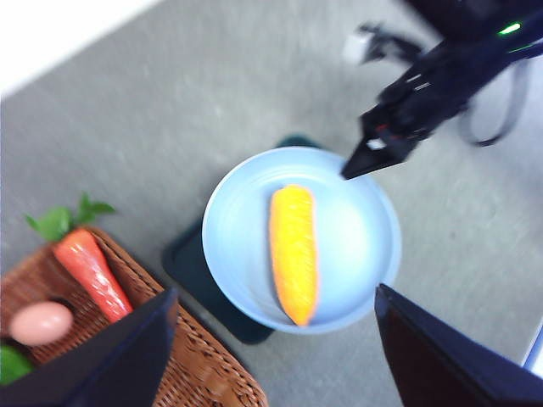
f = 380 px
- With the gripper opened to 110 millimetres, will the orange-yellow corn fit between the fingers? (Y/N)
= Y
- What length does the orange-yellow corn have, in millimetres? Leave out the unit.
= 150
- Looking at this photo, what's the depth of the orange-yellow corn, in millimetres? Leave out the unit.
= 394
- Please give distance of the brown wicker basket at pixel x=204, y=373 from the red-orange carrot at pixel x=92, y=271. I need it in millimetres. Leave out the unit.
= 156
